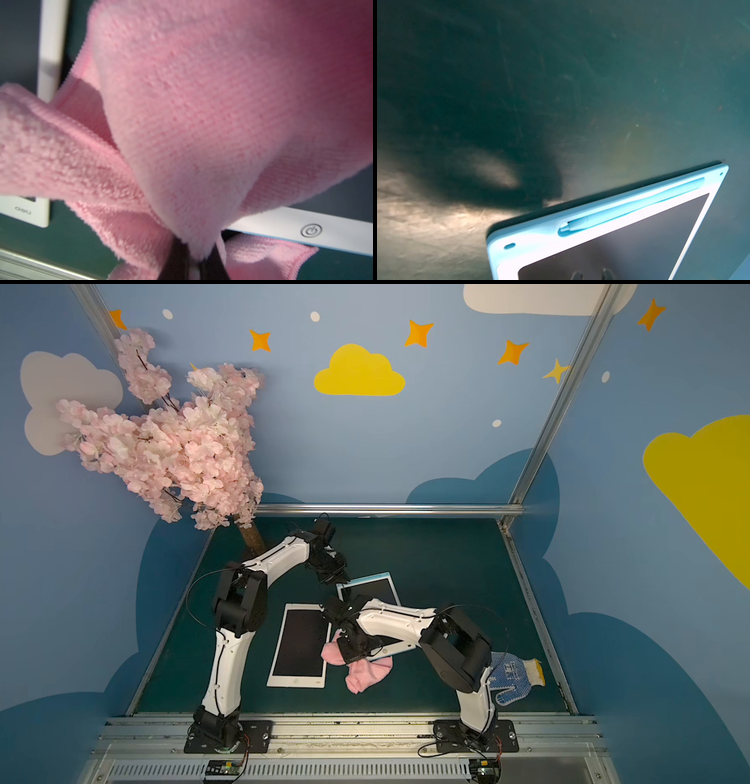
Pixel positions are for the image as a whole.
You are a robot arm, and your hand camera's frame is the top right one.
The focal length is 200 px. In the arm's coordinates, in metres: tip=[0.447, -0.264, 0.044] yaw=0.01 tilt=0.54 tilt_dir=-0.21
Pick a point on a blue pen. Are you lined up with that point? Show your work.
Blue pen: at (631, 205)
Where the gripper would land: (574, 231)
Gap right in the image ≈ 0.040 m
Gap up in the image ≈ -0.001 m
Image right, in the arm's axes = (cos(yaw), sin(yaw)) = (cos(0.01), sin(0.01)) = (1.000, 0.010)
Image up, in the arm's axes = (-sin(yaw), cos(yaw)) = (-0.010, 1.000)
Move = gap right × image right + gap up × image up = 0.040 × (1.000, 0.010) + (-0.001) × (-0.010, 1.000) = (0.040, -0.001) m
New position = tip + move = (0.447, -0.264) + (0.040, -0.001) = (0.487, -0.265) m
Distance to move = √(0.040² + (-0.001)²) = 0.040 m
Lined up (within 0.02 m)? 0.040 ≥ 0.02, so no
